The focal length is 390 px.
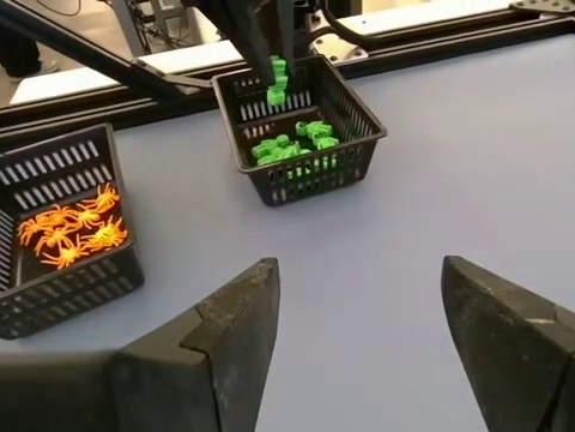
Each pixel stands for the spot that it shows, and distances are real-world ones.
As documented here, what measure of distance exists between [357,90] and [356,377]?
1.052ft

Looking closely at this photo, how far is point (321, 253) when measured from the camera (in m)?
0.279

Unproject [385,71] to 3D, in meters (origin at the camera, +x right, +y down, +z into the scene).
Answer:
(0.117, -0.173, 0.454)

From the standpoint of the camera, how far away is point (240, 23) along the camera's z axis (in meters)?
0.255

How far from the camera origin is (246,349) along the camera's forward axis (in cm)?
7.6

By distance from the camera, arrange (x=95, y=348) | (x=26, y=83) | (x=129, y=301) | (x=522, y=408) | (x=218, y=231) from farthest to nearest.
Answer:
(x=26, y=83)
(x=218, y=231)
(x=129, y=301)
(x=95, y=348)
(x=522, y=408)

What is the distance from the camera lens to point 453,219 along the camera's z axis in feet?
0.930

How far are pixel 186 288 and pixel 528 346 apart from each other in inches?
9.42

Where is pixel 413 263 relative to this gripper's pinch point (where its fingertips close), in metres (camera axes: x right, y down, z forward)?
(0.067, 0.015, 0.154)

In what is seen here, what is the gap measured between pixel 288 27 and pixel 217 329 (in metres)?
0.250

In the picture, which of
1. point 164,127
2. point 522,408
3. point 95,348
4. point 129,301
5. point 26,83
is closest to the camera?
point 522,408

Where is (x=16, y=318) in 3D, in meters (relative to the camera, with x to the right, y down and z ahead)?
(-0.158, 0.060, 0.242)

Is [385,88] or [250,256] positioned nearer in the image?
[250,256]

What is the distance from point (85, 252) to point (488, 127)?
363 millimetres

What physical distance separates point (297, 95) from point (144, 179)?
17.0 centimetres

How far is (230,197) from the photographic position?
0.334 m

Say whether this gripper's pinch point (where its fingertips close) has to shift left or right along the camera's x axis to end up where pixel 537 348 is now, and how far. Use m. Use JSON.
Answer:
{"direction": "right", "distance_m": 0.022}

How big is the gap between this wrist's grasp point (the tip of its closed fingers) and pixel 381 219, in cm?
19.4

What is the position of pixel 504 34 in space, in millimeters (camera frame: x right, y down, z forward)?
(271, -226, 456)

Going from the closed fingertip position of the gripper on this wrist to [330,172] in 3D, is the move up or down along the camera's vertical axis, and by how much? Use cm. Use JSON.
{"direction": "up", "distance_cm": 5.2}

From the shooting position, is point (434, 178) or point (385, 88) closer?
point (434, 178)

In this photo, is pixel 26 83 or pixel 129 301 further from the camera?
pixel 26 83

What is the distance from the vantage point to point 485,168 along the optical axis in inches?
12.48

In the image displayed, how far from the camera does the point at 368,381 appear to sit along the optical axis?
213 millimetres

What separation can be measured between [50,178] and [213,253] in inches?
6.33

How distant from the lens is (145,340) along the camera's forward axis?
0.215 ft

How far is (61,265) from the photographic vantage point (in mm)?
297
